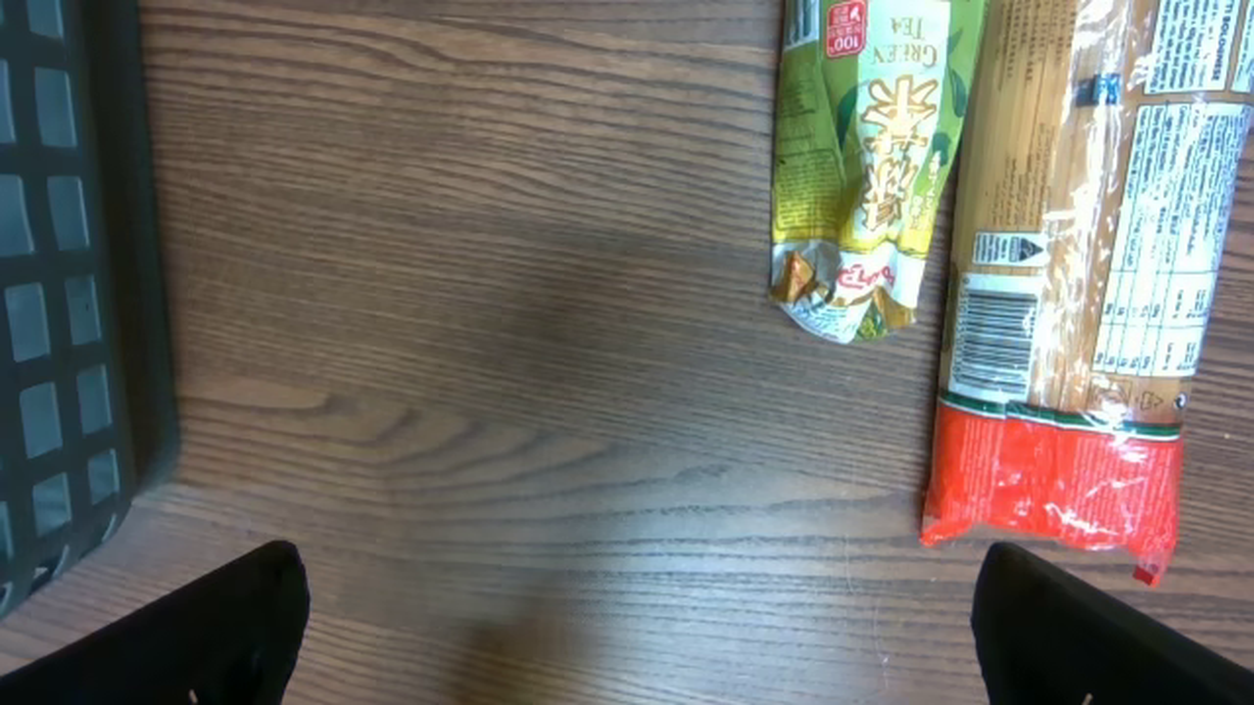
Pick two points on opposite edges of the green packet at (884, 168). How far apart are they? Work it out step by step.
Actual size ≈ 6.1 cm
Edge pixels: (775, 158), (947, 174)
Apparent size = √((947 − 775)² + (174 − 158)²) = 173 px
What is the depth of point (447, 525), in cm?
30.5
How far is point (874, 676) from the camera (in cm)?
29.2
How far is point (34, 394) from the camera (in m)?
0.229
